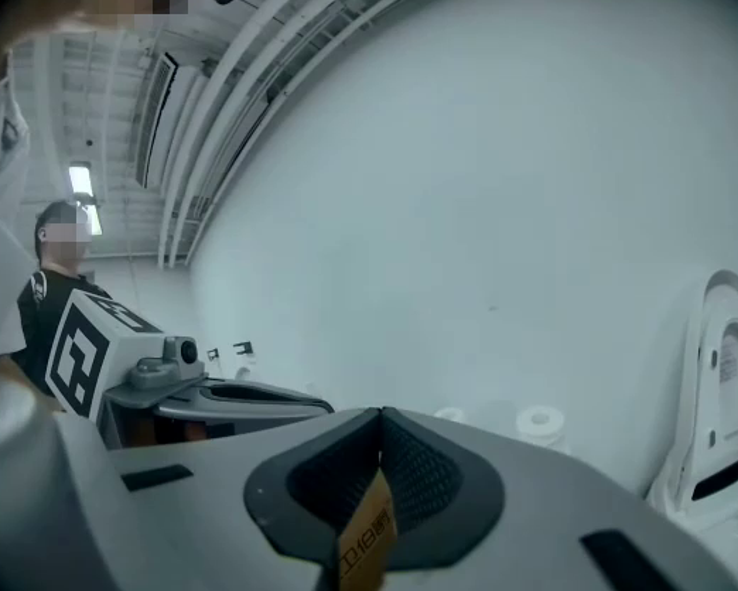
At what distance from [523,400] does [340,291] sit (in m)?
0.81

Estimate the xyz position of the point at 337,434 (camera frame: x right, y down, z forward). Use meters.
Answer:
(-0.013, 0.054, 0.074)

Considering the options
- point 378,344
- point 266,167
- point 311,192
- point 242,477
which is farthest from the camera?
point 266,167

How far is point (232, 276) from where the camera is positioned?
1.69 metres

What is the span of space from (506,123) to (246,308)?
1.85 meters

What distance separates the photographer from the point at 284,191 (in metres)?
1.18

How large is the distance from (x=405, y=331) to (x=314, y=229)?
0.66 m

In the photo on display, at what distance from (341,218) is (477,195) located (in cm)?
56.1

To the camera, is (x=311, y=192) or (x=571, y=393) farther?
(x=311, y=192)

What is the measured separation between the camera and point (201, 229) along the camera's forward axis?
2.18 m

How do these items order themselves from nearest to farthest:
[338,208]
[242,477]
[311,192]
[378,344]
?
[242,477] < [378,344] < [338,208] < [311,192]

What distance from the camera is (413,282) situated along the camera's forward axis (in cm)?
72.6

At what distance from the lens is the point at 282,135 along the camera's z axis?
3.954 feet

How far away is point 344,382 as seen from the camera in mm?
961

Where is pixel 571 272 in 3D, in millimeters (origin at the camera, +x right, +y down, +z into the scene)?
(545, -68, 437)

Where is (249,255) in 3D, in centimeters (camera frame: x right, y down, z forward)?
(-87.9, -29.8, 147.1)

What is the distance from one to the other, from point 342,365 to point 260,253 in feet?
3.11

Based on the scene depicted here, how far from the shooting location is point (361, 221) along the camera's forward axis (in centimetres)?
84.8

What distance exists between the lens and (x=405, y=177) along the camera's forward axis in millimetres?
720

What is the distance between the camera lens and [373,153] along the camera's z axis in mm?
793

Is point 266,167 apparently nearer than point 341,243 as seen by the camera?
No

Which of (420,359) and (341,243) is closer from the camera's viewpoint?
(420,359)

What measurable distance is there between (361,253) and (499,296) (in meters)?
0.54
